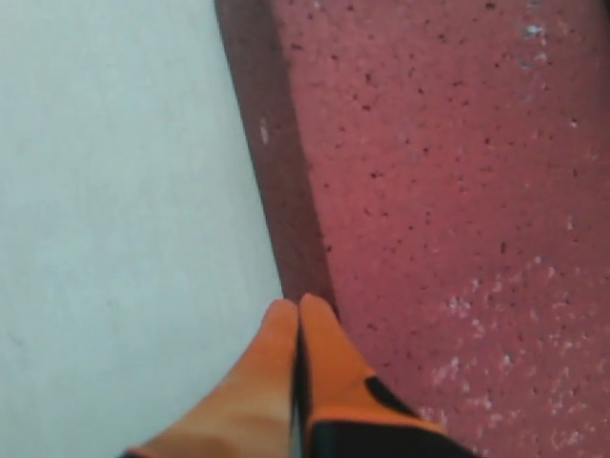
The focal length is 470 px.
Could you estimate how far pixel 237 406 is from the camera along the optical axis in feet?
0.23

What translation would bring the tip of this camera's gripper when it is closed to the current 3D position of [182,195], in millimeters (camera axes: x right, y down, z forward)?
(-37, -36, 26)

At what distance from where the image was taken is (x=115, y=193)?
139 mm

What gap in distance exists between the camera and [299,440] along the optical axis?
108 millimetres

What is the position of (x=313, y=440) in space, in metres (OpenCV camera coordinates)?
(0.001, 0.031, 0.062)

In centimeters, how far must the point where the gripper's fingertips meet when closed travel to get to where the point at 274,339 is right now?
2.8

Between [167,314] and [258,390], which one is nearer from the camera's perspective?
[258,390]

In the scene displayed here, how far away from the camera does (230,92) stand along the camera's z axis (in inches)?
5.83

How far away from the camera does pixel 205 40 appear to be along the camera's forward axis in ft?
0.47

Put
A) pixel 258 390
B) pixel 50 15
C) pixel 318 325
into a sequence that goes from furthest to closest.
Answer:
pixel 50 15 → pixel 318 325 → pixel 258 390

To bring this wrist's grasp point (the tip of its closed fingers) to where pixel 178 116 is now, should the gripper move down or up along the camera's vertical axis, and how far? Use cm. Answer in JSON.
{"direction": "up", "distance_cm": 6.0}

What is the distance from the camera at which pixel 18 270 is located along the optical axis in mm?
133

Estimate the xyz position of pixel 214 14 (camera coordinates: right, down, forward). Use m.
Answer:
(-0.027, -0.059, 0.145)

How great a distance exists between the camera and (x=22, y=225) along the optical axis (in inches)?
5.19

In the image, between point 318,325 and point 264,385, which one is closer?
point 264,385

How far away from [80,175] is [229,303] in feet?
0.20

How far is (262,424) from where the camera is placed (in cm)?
6.6

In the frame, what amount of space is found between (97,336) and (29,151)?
0.186 feet

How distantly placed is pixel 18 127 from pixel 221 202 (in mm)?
59

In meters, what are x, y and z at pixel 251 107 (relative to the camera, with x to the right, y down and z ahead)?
(-0.016, -0.031, 0.144)

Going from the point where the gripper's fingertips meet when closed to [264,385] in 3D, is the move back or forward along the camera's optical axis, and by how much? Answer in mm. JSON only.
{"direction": "back", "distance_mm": 43}

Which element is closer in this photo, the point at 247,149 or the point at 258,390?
the point at 258,390

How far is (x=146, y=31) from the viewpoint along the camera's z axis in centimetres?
13.8

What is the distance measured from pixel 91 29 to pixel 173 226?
0.199ft

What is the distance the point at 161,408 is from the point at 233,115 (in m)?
0.10

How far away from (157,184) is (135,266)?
2.6 cm

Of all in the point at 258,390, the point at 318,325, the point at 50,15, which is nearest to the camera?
the point at 258,390
